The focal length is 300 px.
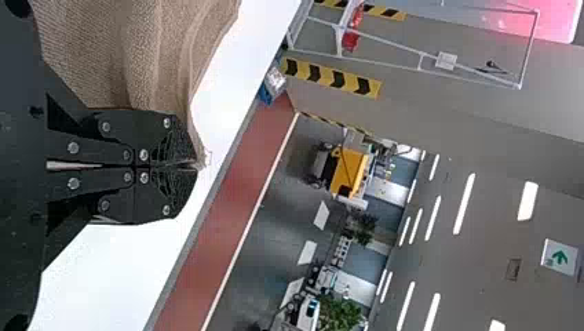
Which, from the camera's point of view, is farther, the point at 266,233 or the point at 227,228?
the point at 266,233

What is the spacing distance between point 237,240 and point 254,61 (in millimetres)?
2663

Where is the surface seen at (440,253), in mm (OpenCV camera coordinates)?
(3126, 1932, 6475)

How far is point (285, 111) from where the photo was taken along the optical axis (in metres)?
2.907

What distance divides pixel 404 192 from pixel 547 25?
12.834 metres

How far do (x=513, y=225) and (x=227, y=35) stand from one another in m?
4.440

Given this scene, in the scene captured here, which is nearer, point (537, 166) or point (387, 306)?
point (537, 166)

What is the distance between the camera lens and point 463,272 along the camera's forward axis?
474.1 cm

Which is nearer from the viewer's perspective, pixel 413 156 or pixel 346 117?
pixel 346 117

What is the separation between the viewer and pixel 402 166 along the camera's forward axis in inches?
548.74

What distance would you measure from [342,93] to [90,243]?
2.167m

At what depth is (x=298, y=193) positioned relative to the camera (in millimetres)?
4469

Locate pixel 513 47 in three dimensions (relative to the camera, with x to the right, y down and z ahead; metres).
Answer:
(1.457, -0.785, 1.993)

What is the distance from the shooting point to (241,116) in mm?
425

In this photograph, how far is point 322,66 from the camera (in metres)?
2.191

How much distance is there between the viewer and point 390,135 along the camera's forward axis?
264.6 cm

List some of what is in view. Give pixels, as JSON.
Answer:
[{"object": "towel", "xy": [138, 55]}]

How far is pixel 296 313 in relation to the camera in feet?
21.959
